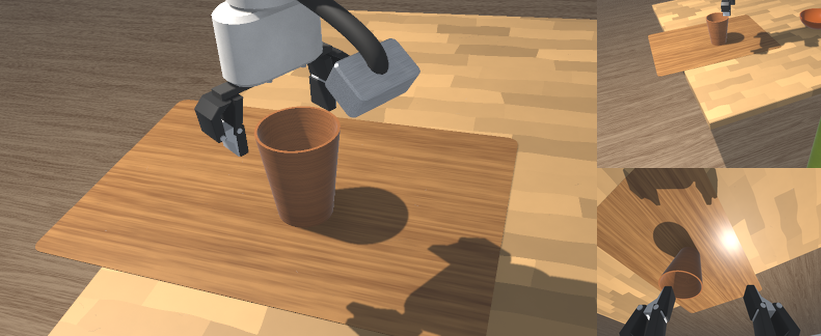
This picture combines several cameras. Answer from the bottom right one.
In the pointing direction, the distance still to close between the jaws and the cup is 10.1 centimeters.
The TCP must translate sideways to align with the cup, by 6.7 centimeters left.
